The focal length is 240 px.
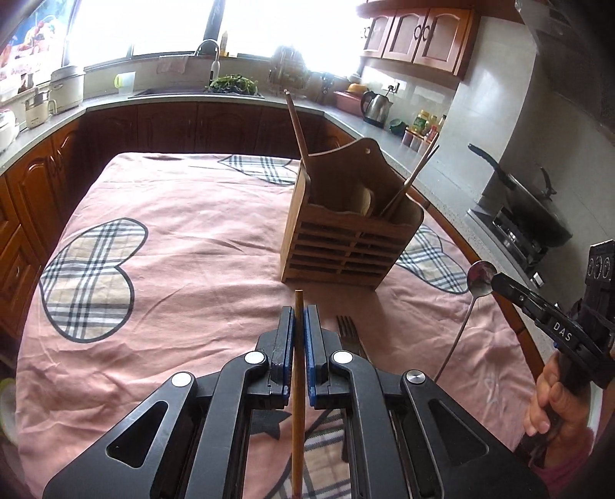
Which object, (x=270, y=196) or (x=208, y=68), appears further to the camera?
(x=208, y=68)

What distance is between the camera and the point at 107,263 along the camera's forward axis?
0.238 m

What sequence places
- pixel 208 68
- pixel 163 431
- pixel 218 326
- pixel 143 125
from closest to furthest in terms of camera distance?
pixel 163 431 → pixel 218 326 → pixel 143 125 → pixel 208 68

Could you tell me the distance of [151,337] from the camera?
0.196m

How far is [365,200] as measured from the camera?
24.4 centimetres

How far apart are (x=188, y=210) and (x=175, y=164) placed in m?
0.192

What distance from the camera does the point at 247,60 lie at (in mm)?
1267

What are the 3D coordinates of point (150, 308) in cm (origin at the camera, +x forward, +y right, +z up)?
(21.8, -15.8, -6.2)

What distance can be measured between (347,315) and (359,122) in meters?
1.300

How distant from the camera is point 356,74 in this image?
1.586 m

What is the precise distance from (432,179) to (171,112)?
1266mm

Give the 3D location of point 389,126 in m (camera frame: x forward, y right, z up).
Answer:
(1.348, 0.632, 0.849)

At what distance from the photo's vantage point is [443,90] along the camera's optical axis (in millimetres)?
936

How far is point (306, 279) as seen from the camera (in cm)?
31.0

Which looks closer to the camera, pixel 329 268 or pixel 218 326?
pixel 218 326

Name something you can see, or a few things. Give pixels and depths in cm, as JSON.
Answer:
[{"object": "wooden chopstick", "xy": [298, 403], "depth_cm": 10.1}, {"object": "pink-clothed tabletop", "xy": [185, 238], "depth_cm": 30.9}, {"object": "spoon", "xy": [479, 278], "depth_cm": 17.7}, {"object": "wooden caddy", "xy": [346, 246], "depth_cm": 26.9}]

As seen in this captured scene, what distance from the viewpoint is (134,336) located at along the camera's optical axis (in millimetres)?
189

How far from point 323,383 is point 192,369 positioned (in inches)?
6.88
